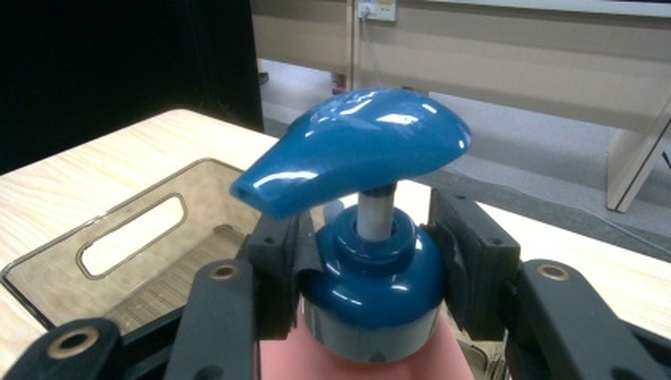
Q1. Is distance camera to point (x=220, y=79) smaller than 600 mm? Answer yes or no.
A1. no

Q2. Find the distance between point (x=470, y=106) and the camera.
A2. 2145 mm

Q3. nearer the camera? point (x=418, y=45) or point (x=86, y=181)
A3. point (x=86, y=181)

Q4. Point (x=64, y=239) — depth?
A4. 220 mm

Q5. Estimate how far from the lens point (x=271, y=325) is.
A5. 72 mm

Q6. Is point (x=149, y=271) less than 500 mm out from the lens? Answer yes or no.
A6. yes

